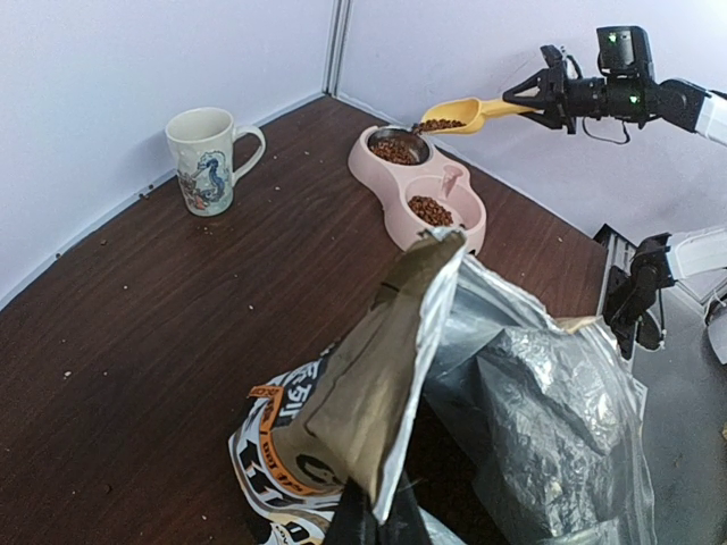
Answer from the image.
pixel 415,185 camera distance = 583 millimeters.
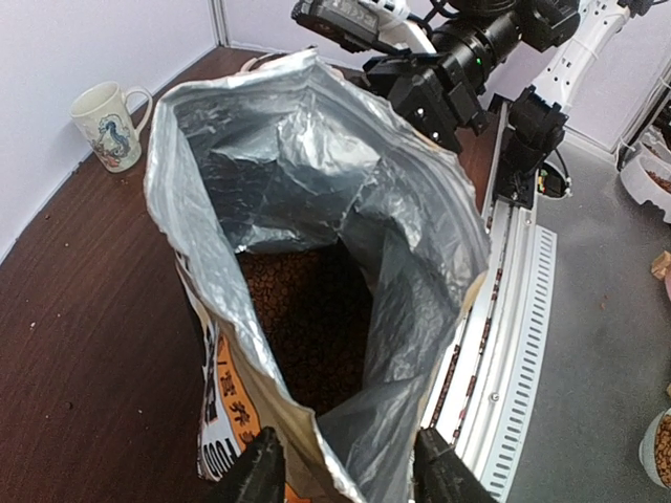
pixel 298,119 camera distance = 170 millimeters.
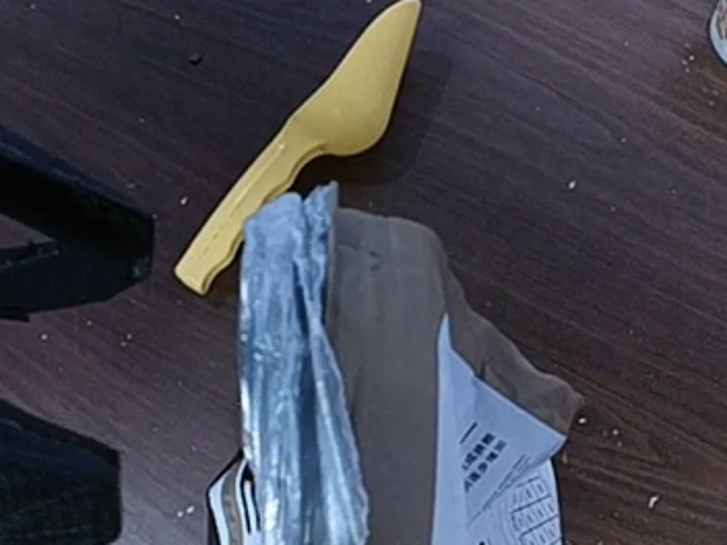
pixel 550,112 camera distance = 458 millimeters.
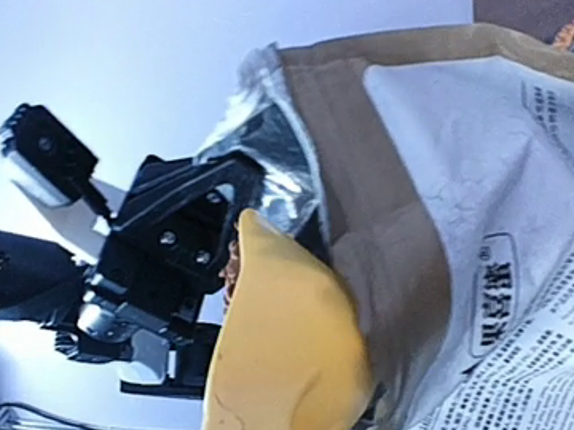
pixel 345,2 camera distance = 735 millimeters.
